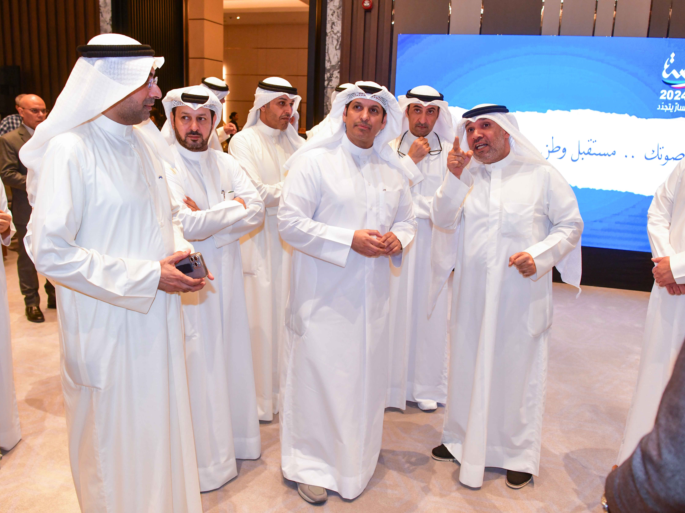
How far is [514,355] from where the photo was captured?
2.89 m

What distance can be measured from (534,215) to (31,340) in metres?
4.07

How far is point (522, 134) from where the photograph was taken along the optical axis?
2.88 m

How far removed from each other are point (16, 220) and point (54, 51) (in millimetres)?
4188

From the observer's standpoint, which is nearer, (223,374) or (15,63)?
(223,374)

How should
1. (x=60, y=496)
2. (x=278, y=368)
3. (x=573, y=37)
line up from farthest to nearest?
(x=573, y=37) → (x=278, y=368) → (x=60, y=496)

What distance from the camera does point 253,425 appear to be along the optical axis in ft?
10.2

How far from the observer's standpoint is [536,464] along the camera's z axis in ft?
9.72

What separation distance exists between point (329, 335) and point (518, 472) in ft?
4.07

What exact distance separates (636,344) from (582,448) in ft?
7.58

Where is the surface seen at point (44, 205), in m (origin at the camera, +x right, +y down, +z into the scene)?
(-0.97, -0.17, 1.87)

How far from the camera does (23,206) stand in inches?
210

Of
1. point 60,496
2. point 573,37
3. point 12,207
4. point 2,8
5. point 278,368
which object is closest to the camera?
point 60,496

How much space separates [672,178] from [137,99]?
2616 mm

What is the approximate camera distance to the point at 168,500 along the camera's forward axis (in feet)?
7.17

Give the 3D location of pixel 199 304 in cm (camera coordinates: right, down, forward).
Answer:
(-68, 23, 273)

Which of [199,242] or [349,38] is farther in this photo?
[349,38]

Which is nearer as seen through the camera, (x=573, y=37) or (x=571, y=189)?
(x=571, y=189)

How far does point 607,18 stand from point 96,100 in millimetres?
6426

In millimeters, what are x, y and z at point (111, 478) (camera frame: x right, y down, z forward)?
(-834, 804, 2091)

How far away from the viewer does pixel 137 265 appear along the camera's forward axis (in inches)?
78.0

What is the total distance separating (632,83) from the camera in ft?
21.7

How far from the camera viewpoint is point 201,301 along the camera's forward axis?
9.00 ft
